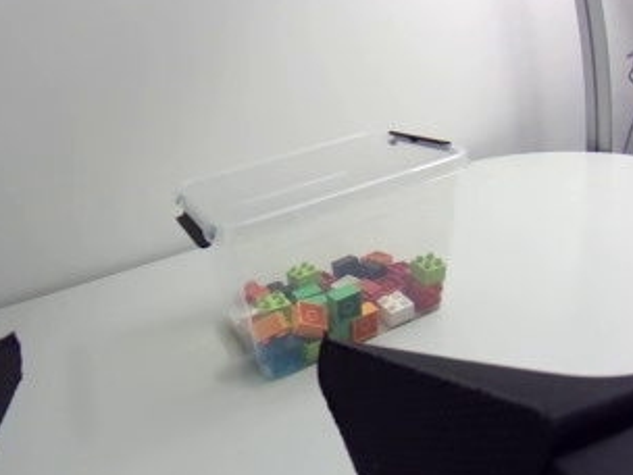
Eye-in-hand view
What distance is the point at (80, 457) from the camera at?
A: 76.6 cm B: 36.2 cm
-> B: 36.2 cm
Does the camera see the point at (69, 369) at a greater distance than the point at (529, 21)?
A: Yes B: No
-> B: No
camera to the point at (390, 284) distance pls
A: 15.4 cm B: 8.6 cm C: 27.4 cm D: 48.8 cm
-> D: 48.8 cm
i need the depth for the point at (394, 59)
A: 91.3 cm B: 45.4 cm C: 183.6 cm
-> A: 91.3 cm
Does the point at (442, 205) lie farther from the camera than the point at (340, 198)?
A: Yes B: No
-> A: Yes
